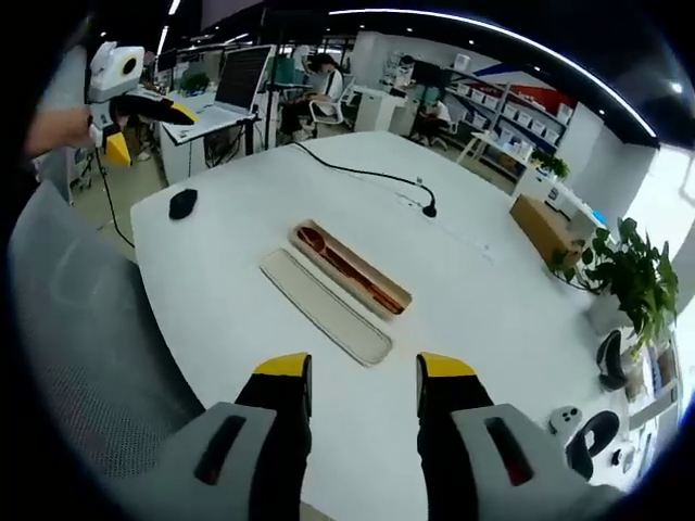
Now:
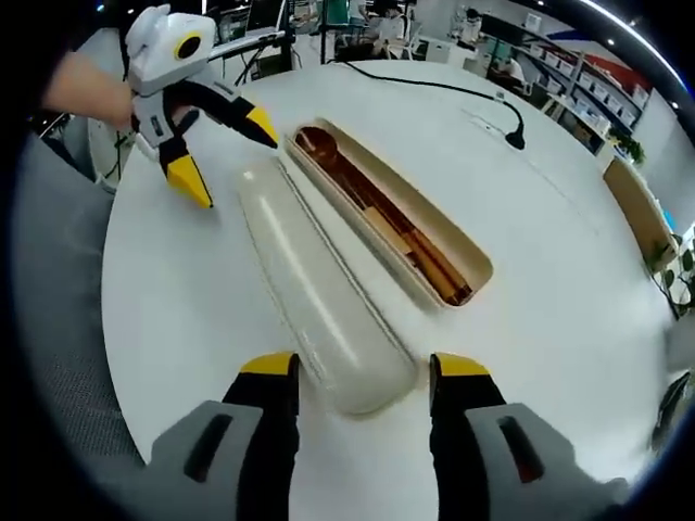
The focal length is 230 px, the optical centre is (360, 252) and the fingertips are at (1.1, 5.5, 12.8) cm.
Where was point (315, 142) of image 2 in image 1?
[311, 238]
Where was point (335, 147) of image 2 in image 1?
[323, 242]
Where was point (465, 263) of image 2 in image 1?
[399, 297]
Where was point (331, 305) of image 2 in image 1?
[344, 324]
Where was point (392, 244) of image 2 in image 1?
[364, 293]
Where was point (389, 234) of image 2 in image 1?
[362, 289]
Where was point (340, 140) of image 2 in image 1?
[325, 237]
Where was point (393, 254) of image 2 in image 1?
[366, 298]
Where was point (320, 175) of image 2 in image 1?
[320, 260]
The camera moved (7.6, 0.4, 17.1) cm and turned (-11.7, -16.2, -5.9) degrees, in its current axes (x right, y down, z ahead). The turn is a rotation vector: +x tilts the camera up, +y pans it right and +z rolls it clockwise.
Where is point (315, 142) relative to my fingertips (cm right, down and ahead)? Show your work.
Same point in image 1: (311, 238)
Lens distortion: small
Corrected for the turn = (311, 238) rotated by (11.7, 16.2, 5.9) degrees = (381, 188)
Disparity in x = 381 − 315 = 66 px
Pixels from centre = 381 − 360 = 21 px
Depth = (focal length × move right − pixels from centre × move ahead) / disparity = (230 × 7.6 − 21 × 17.1) / 66 = (1748 − 359.1) / 66 = 1388.9 / 66 = 21.0 cm
Right of the camera ≈ -4.6 cm
Down from the camera ≈ -11.0 cm
From the fingertips = (right, down, depth) − fingertips = (-4.6, -11.0, 21.0) − (1.1, 5.5, 12.8) = (-5.7, -16.5, 8.2) cm
Would the fingertips close on that exact spot? no
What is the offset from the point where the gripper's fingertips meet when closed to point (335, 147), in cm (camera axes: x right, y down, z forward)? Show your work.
Same point in image 1: (323, 242)
Lens distortion: small
Corrected for the turn = (323, 242) rotated by (11.7, 16.2, 5.9) degrees = (392, 193)
Disparity in x = 392 − 335 = 57 px
Pixels from centre = 392 − 360 = 32 px
Depth = (focal length × move right − pixels from centre × move ahead) / disparity = (230 × 7.6 − 32 × 17.1) / 57 = (1748 − 547.2) / 57 = 1200.8 / 57 = 21.1 cm
Right of the camera ≈ -2.5 cm
Down from the camera ≈ -10.5 cm
From the fingertips = (right, down, depth) − fingertips = (-2.5, -10.5, 21.1) − (1.1, 5.5, 12.8) = (-3.6, -16.0, 8.3) cm
Would the fingertips close on that exact spot? no
